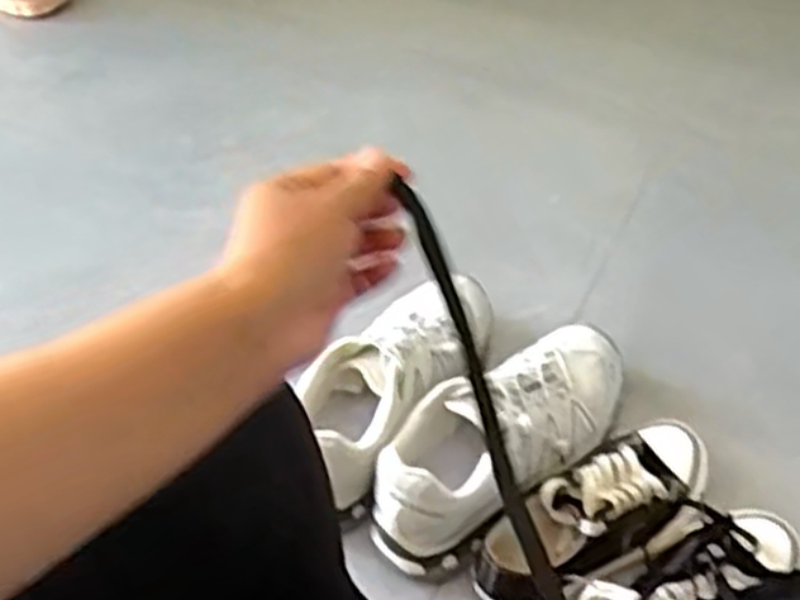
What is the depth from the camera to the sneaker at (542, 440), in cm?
91.1
